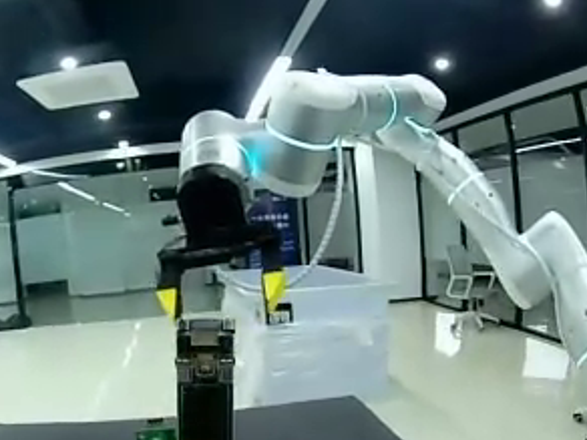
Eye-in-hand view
pixel (x=380, y=366) depth: 2.46 m.
pixel (x=73, y=350) distance from pixel (x=429, y=410): 3.40 m.
depth of pixel (x=218, y=89): 4.30 m.
